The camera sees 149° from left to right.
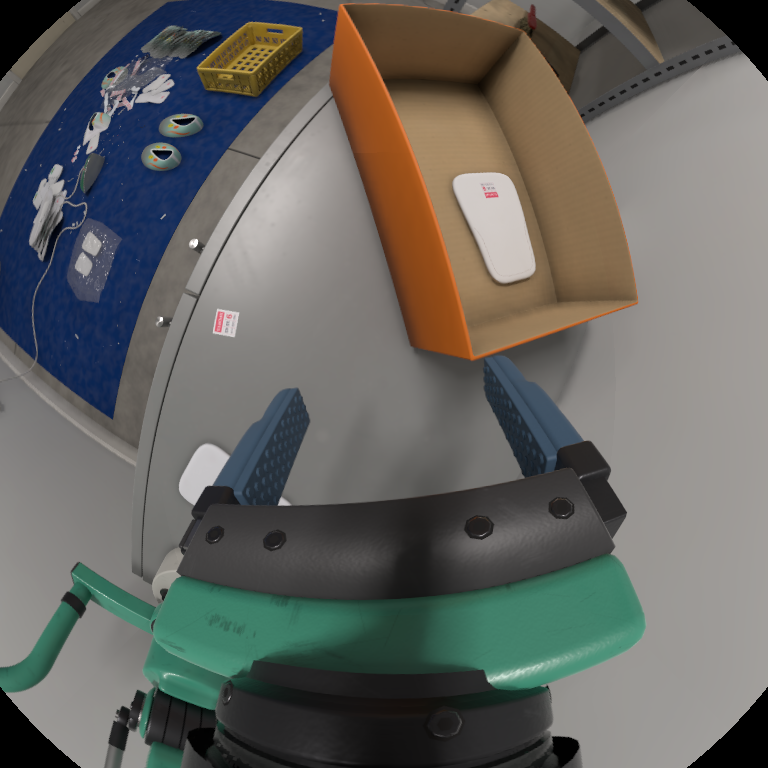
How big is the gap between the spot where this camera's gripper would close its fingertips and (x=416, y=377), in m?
0.159

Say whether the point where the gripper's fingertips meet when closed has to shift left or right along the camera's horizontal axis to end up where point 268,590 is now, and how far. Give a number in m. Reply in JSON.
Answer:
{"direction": "left", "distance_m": 0.021}

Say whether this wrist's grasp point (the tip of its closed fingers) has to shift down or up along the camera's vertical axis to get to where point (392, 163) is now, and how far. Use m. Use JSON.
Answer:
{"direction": "up", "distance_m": 0.148}

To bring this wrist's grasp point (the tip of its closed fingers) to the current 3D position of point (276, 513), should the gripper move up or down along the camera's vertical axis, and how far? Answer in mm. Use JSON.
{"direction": "down", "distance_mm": 22}

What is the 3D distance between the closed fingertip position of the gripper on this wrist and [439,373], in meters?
0.169

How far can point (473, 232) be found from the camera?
0.253m

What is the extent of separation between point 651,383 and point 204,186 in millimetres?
1362

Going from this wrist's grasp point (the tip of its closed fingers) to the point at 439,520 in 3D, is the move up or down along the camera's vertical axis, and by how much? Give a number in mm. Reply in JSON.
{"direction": "down", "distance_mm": 19}

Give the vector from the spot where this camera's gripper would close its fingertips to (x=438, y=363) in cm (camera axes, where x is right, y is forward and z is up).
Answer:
(4.9, 15.8, 2.3)

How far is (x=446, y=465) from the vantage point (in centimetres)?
30.3

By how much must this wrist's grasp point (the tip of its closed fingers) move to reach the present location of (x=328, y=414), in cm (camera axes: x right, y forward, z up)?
(-5.4, 14.5, -2.5)

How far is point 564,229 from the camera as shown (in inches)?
9.34

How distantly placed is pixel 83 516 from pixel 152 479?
0.769 m

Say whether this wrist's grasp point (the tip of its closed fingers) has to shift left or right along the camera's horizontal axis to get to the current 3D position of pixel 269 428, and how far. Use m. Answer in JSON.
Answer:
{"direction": "left", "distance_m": 0.043}

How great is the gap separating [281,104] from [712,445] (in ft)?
5.097

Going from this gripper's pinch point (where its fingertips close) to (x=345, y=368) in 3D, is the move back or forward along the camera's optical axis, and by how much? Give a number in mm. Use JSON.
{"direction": "forward", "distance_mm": 141}

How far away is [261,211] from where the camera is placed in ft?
0.715

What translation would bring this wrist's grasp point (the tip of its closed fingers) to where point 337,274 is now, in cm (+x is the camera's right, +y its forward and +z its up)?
(-4.4, 12.3, 9.9)

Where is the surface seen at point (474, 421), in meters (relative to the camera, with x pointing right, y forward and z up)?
(0.096, 0.300, -0.040)

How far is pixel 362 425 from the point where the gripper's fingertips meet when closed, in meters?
0.160
